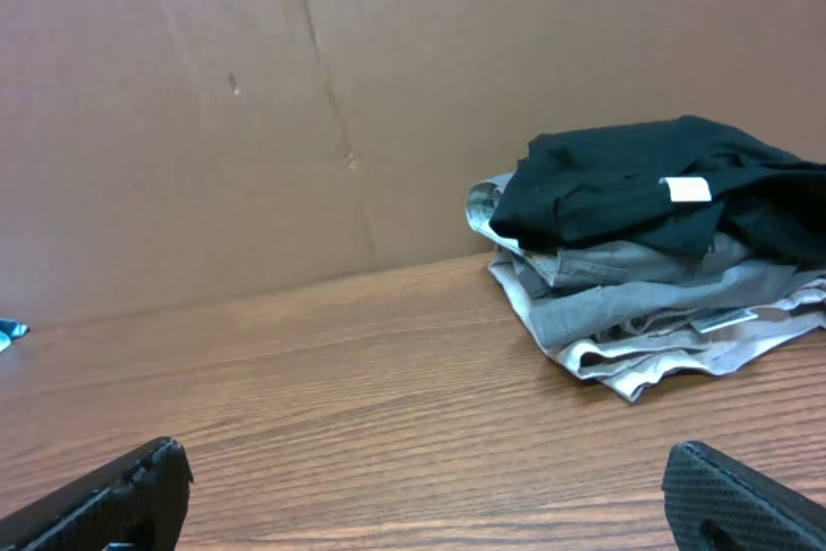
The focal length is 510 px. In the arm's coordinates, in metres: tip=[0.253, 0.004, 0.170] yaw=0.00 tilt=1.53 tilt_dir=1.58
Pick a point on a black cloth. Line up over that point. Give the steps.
Black cloth: at (584, 198)
Going straight down, the gripper lands: below the image
Offset right in the image ≈ 0.103 m
Offset up in the image ≈ 0.290 m
Image right, in the arm's axes = (cos(yaw), sin(yaw)) = (cos(0.00), sin(0.00)) = (1.000, 0.000)
Image up, in the arm's axes = (-sin(yaw), cos(yaw)) = (0.000, 1.000)
Move = offset right × image right + offset up × image up = 0.103 × (1.000, 0.000) + 0.290 × (0.000, 1.000) = (0.103, 0.290) m
Target = tip + move = (0.253, 0.004) + (0.103, 0.290) = (0.356, 0.294) m
Distance to move = √(0.103² + 0.290²) = 0.308 m
Lined up before moving (within 0.02 m)? 0.308 ≥ 0.02, so no
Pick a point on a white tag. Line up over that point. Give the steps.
White tag: at (690, 187)
Going straight down, the gripper lands: below the image
Offset right in the image ≈ 0.173 m
Offset up in the image ≈ 0.278 m
Image right, in the arm's axes = (cos(yaw), sin(yaw)) = (cos(0.00), sin(0.00)) = (1.000, 0.000)
Image up, in the arm's axes = (-sin(yaw), cos(yaw)) = (0.000, 1.000)
Move = offset right × image right + offset up × image up = 0.173 × (1.000, 0.000) + 0.278 × (0.000, 1.000) = (0.173, 0.278) m
Target = tip + move = (0.253, 0.004) + (0.173, 0.278) = (0.426, 0.282) m
Distance to move = √(0.173² + 0.278²) = 0.327 m
Lined up before moving (within 0.02 m)? 0.327 ≥ 0.02, so no
